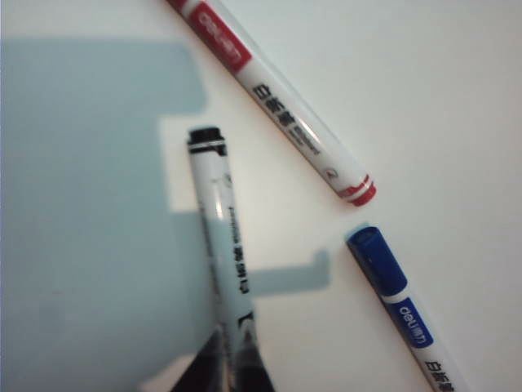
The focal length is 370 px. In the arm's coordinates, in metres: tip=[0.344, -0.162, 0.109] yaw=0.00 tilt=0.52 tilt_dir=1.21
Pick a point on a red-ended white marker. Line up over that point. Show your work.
Red-ended white marker: at (209, 18)
Where the gripper would land: (215, 283)
Offset right in the picture ≈ -0.006 m
Offset up in the picture ≈ 0.105 m
Picture right, in the arm's axes = (cos(yaw), sin(yaw)) = (cos(0.00), sin(0.00)) = (1.000, 0.000)
Picture up, in the arm's axes = (-sin(yaw), cos(yaw)) = (0.000, 1.000)
Move = offset right · picture right + offset up · picture up = -0.006 · (1.000, 0.000) + 0.105 · (0.000, 1.000) = (-0.006, 0.105) m
New position = tip + move = (0.344, -0.162) + (-0.006, 0.105) = (0.338, -0.057) m
Distance to move = √((-0.006)² + 0.105²) = 0.105 m
Already lined up (within 0.02 m)? 0.105 ≥ 0.02, so no
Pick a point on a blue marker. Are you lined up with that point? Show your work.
Blue marker: at (367, 244)
Where the gripper would land: (215, 283)
Offset right in the picture ≈ 0.068 m
Offset up in the picture ≈ 0.017 m
Picture right, in the arm's axes = (cos(yaw), sin(yaw)) = (cos(0.00), sin(0.00)) = (1.000, 0.000)
Picture up, in the arm's axes = (-sin(yaw), cos(yaw)) = (0.000, 1.000)
Move = offset right · picture right + offset up · picture up = 0.068 · (1.000, 0.000) + 0.017 · (0.000, 1.000) = (0.068, 0.017) m
New position = tip + move = (0.344, -0.162) + (0.068, 0.017) = (0.412, -0.145) m
Distance to move = √(0.068² + 0.017²) = 0.070 m
Lined up (within 0.02 m)? 0.070 ≥ 0.02, so no
